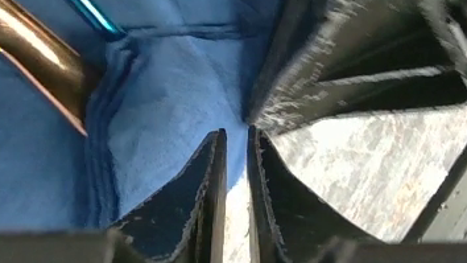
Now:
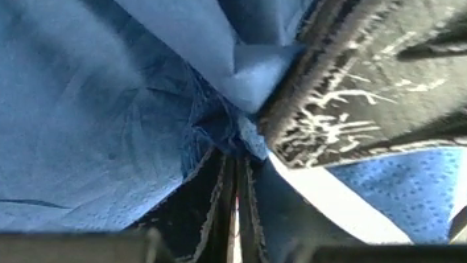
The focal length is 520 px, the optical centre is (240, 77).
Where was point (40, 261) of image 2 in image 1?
on the gripper
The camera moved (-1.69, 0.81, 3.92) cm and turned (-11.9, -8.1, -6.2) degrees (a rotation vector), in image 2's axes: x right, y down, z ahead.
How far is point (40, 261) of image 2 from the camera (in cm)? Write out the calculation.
Same point in image 1: it moves with the camera, so can't triangulate
Depth ≈ 3.3 cm
